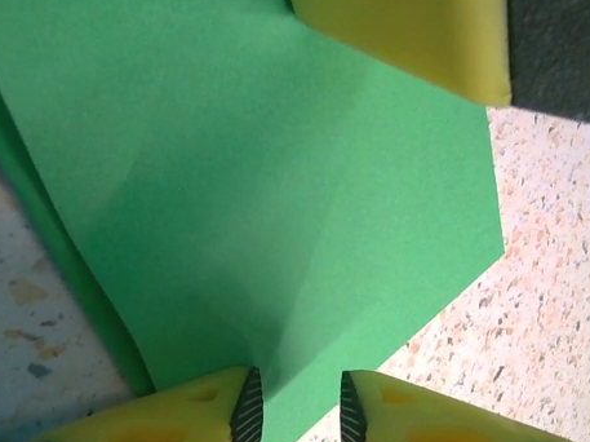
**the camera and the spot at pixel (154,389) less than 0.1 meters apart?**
Yes.

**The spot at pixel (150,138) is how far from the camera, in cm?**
7.4 centimeters.

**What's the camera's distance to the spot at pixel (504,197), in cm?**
13.3 centimeters.

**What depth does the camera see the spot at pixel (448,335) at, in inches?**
5.2 inches.

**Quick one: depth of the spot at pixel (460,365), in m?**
0.138 meters.

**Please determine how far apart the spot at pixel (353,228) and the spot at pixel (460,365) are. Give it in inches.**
2.4 inches.

